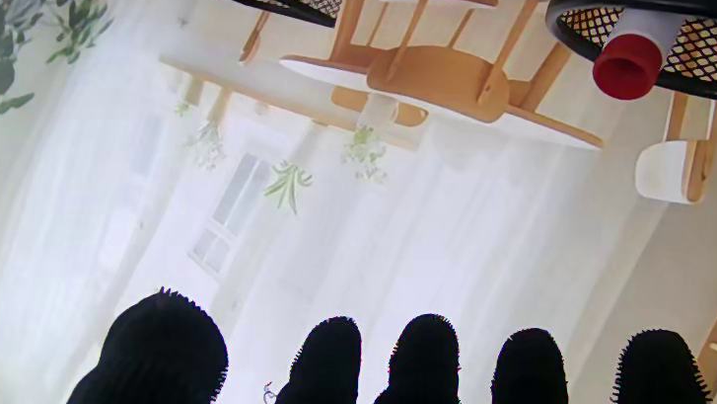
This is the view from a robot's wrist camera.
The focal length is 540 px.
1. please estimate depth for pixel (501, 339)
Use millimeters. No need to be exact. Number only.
431
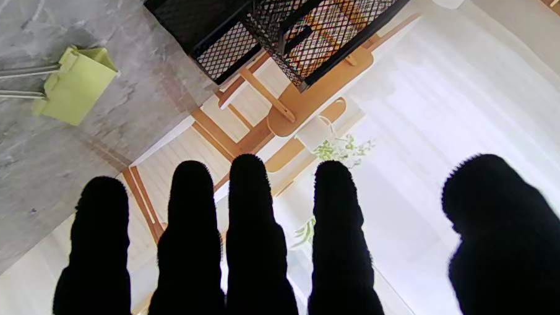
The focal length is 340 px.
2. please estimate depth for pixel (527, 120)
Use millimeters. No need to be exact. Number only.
442
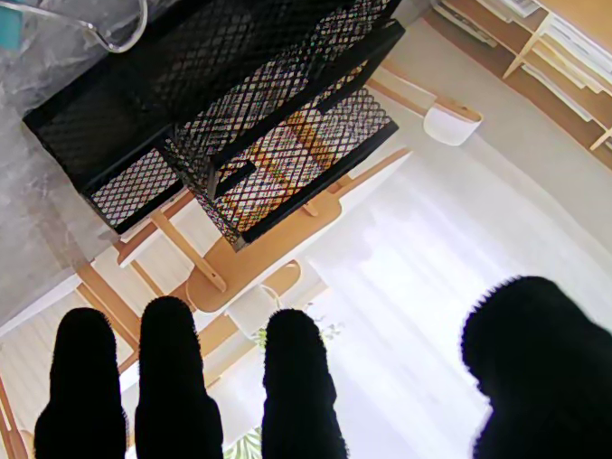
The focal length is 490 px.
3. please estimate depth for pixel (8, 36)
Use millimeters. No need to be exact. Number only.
123
